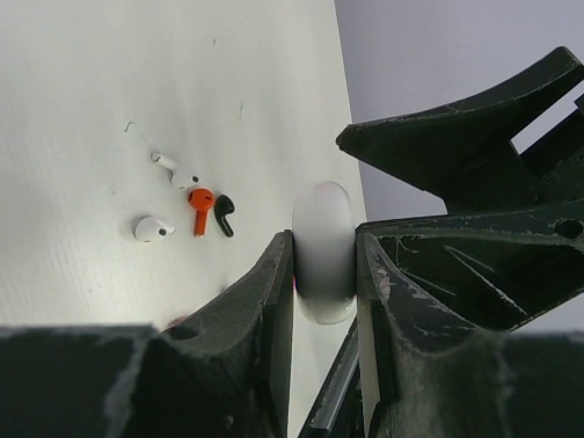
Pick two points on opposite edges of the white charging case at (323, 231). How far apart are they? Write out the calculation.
Real size ≈ 4.6 cm
Edge pixels: (323, 181), (323, 323)
Size in the image = 323 - 181 = 142 px
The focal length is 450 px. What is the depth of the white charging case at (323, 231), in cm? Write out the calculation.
Distance from the camera = focal length * real size / size in the image = 450 * 4.6 / 142 = 14.6 cm
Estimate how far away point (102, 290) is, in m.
0.222
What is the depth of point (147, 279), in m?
0.253
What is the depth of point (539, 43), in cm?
68.1
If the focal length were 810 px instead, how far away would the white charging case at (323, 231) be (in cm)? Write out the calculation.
Distance from the camera = focal length * real size / size in the image = 810 * 4.6 / 142 = 26.2 cm
